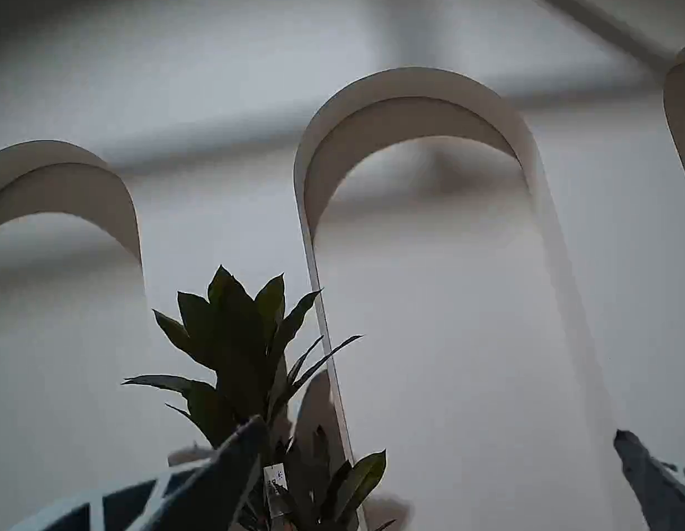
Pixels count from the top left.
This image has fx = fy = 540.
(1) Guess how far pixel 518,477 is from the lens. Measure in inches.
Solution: 63 inches
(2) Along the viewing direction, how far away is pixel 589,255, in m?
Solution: 1.59 metres
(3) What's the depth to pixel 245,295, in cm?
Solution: 132 centimetres
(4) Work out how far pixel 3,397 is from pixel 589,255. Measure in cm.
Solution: 197 centimetres
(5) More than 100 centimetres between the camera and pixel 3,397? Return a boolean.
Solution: True
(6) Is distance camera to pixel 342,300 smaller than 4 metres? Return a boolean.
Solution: True
